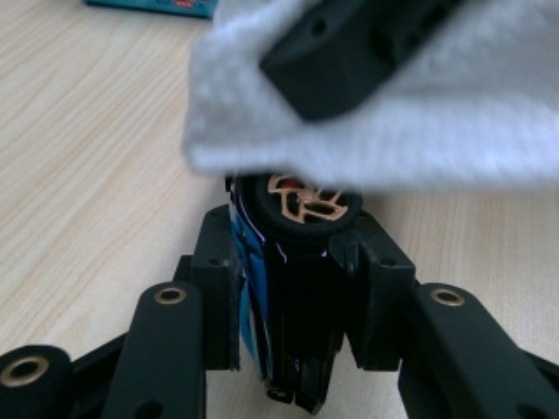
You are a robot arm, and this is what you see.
Is the point at (411, 226) at less than 4 in from the camera?
Options: Yes | No

No

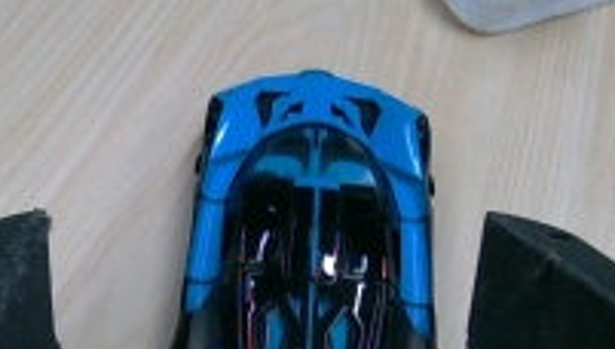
Is the point at (234, 130) at less than 3 in from the camera?
Options: Yes | No

No

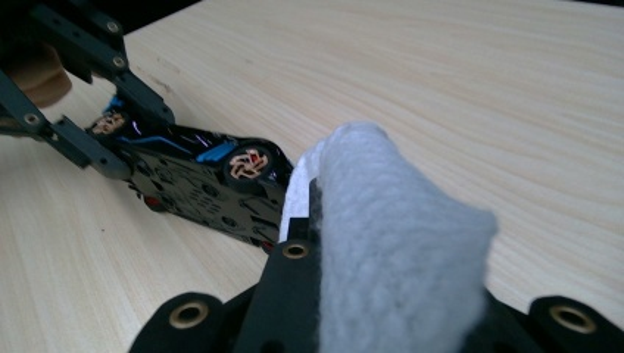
Is the point at (208, 159) at less than 3.5 in from the camera?
Options: No | Yes

No

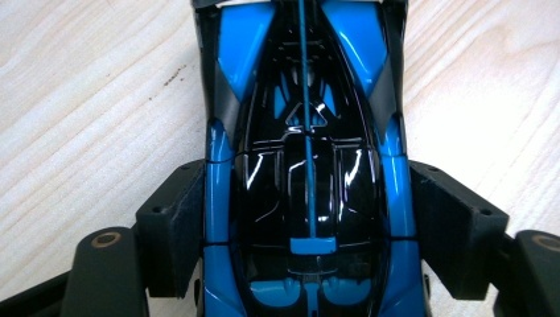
Is the point at (466, 213) at less than 4 in from the camera?
Options: Yes | No

Yes

